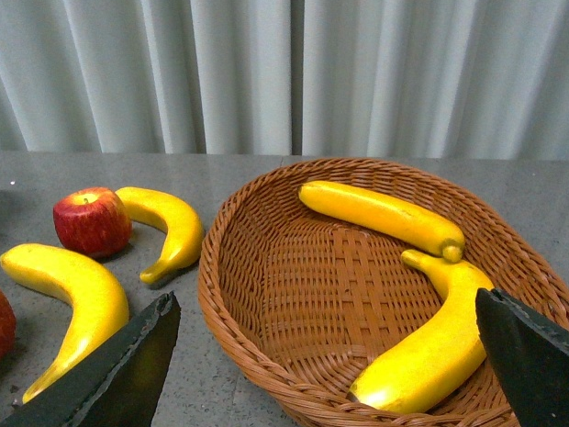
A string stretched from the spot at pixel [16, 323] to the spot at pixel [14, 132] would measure 0.573 m.
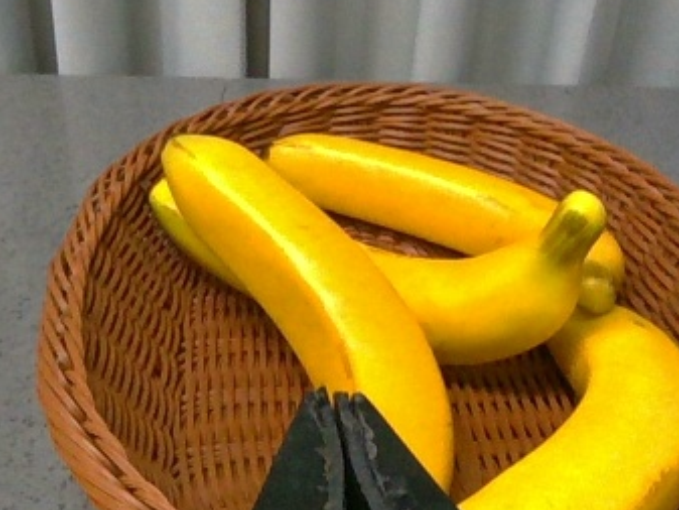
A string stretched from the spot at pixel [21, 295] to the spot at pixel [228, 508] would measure 0.171 m.
